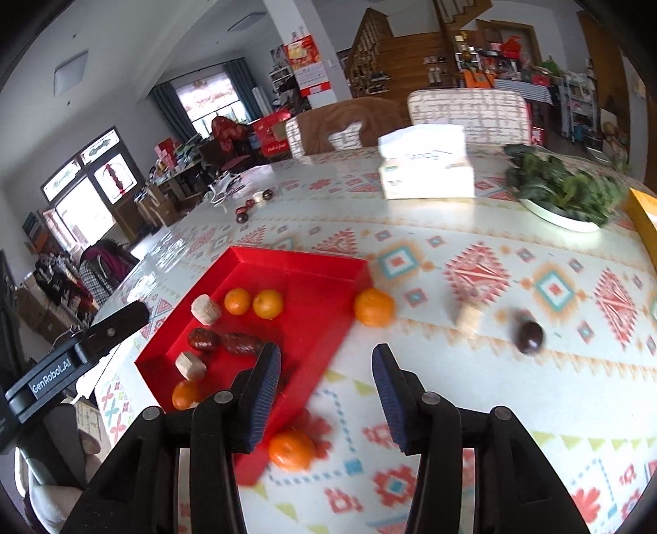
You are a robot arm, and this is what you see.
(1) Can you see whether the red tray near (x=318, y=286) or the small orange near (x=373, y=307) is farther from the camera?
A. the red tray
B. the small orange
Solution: A
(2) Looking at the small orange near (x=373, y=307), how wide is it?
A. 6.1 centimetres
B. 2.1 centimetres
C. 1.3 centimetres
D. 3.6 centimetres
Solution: D
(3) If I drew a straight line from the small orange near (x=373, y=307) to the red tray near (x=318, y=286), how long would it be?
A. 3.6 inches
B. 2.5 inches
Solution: A
